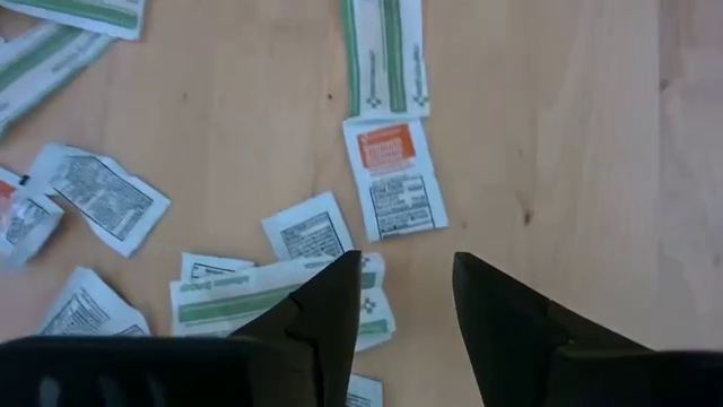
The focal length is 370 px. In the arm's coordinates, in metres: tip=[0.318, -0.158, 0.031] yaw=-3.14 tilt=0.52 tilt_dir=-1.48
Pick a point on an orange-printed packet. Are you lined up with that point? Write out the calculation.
Orange-printed packet: pixel (400, 196)
Where the gripper would land: (395, 269)
Gap right in the image ≈ 0.003 m
Gap up in the image ≈ 0.029 m
Image right, in the arm's axes = (cos(yaw), sin(yaw)) = (cos(-3.14), sin(-3.14)) = (-1.000, -0.002)
Image up, in the arm's axes = (-sin(yaw), cos(yaw)) = (0.002, -1.000)
Move = gap right · image right + gap up · image up = 0.003 · (-1.000, -0.002) + 0.029 · (0.002, -1.000) = (-0.003, -0.029) m
New position = tip + move = (0.318, -0.158) + (-0.003, -0.029) = (0.315, -0.187) m
Distance to move = √((-0.003)² + (-0.029)²) = 0.029 m
Lined up (within 0.02 m)? 0.029 ≥ 0.02, so no
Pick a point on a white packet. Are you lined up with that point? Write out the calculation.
White packet: pixel (307, 231)
Where the gripper would land: (395, 269)
Gap right in the image ≈ -0.035 m
Gap up in the image ≈ 0.016 m
Image right, in the arm's axes = (cos(yaw), sin(yaw)) = (cos(-3.14), sin(-3.14)) = (-1.000, -0.002)
Image up, in the arm's axes = (-sin(yaw), cos(yaw)) = (0.002, -1.000)
Move = gap right · image right + gap up · image up = -0.035 · (-1.000, -0.002) + 0.016 · (0.002, -1.000) = (0.035, -0.016) m
New position = tip + move = (0.318, -0.158) + (0.035, -0.016) = (0.353, -0.174) m
Distance to move = √(0.035² + (-0.016)²) = 0.038 m
Lined up (within 0.02 m)? 0.038 ≥ 0.02, so no
